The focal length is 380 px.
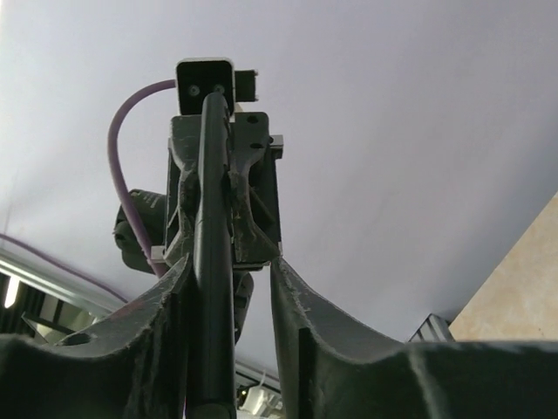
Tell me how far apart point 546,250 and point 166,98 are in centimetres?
61.0

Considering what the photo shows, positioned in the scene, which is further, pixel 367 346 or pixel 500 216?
pixel 500 216

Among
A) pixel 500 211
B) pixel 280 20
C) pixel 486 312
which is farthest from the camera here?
pixel 500 211

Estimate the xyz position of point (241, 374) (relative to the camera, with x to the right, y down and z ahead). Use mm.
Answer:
(-81, 353, 802)

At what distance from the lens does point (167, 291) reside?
10.1 cm

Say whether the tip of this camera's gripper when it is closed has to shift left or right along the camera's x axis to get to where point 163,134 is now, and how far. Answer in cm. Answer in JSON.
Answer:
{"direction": "left", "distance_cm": 18.1}

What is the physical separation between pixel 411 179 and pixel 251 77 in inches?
17.24

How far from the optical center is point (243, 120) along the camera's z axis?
24.4 centimetres

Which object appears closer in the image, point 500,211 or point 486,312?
point 486,312

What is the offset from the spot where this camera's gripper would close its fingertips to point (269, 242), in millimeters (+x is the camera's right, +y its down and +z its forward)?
(13, -5, 48)

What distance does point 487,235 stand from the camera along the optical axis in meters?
0.673

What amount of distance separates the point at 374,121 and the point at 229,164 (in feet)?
1.622

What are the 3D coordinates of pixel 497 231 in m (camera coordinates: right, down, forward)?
(0.367, 0.038, 0.668)

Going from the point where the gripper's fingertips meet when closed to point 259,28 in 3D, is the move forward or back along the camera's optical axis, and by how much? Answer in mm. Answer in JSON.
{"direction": "forward", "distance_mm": 424}

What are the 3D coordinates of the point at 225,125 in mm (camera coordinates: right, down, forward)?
(-27, -41, 185)

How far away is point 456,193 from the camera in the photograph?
649mm

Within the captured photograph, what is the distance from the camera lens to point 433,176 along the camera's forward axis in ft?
2.105

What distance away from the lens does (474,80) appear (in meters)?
0.586

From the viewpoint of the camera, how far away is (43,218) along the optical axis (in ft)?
2.329

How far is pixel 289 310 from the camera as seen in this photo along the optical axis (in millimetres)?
94

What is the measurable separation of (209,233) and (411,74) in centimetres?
55.0

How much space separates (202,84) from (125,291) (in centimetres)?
61.9

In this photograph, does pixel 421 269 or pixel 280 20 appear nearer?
pixel 280 20

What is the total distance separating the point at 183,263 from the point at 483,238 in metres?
0.667

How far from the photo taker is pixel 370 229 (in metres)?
0.681

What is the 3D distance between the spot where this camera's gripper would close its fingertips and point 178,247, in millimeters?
46

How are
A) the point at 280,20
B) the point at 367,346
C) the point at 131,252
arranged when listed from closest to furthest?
1. the point at 367,346
2. the point at 131,252
3. the point at 280,20
